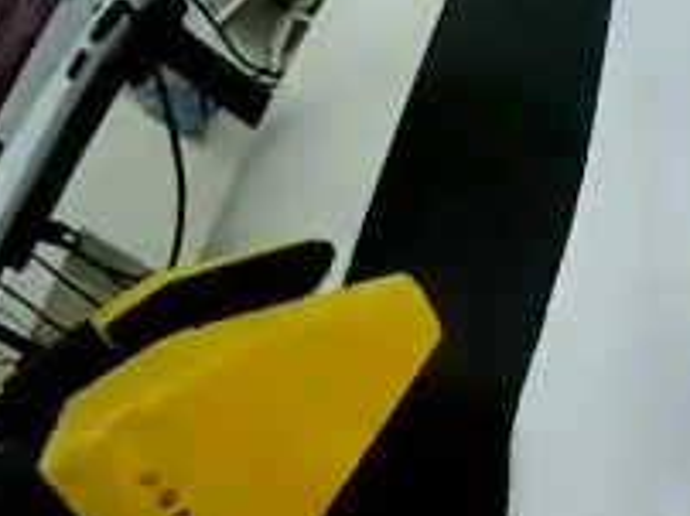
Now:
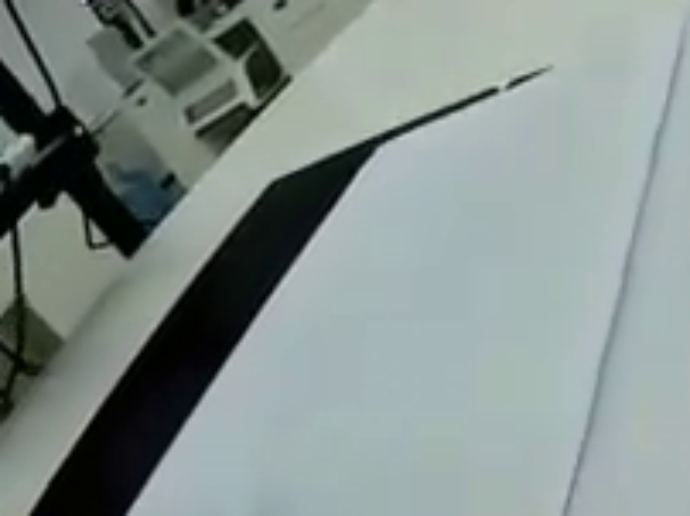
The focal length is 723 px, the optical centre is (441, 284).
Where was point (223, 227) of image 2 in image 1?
[428, 16]
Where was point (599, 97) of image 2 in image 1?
out of view
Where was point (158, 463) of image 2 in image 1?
[559, 282]
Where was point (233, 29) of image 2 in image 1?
out of view
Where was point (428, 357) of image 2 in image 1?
out of view
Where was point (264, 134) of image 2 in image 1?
out of view
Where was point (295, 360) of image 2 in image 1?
out of view
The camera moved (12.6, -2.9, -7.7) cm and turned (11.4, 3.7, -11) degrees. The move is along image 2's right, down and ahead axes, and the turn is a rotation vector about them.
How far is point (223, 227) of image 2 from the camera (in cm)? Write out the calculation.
In image 1: (428, 16)
Lens distortion: too large to triangulate
Depth ≈ 46.2 cm
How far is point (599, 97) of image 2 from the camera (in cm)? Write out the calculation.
In image 1: out of view, so can't triangulate
Depth ≈ 26.3 cm
